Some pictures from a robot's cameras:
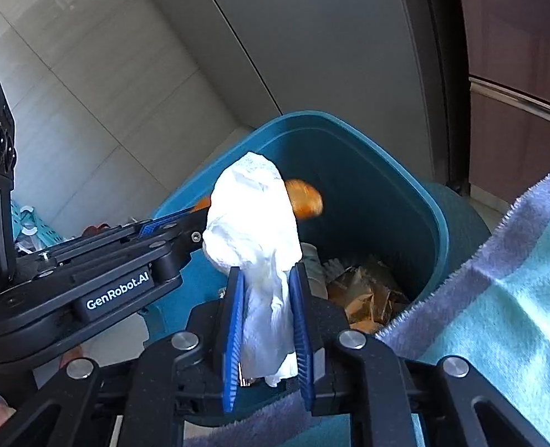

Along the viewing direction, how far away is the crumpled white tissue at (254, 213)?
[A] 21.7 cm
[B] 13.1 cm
B
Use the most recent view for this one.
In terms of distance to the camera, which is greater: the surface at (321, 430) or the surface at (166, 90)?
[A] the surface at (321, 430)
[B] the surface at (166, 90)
B
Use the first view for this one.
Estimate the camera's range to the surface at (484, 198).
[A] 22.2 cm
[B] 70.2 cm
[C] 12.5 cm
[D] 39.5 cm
B
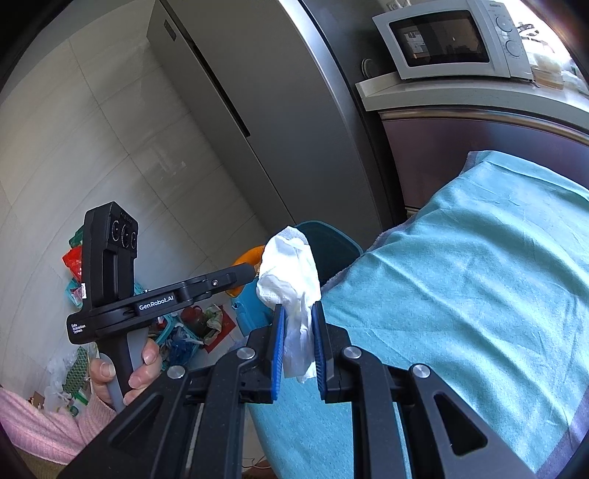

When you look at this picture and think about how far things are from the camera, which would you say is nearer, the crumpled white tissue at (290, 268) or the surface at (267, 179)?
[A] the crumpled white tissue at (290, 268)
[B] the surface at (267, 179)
A
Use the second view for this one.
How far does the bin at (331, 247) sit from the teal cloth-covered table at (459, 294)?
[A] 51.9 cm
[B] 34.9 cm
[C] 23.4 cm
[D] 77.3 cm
C
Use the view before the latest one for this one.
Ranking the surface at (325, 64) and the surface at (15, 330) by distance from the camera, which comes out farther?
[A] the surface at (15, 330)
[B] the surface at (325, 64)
B
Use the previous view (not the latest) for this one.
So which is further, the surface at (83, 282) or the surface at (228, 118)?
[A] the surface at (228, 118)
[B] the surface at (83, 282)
A
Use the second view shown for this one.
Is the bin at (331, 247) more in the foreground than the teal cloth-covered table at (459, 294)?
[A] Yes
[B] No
B
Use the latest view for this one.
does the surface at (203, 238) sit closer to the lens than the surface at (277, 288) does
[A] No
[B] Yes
A
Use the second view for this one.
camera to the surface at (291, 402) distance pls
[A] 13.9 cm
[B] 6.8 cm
A
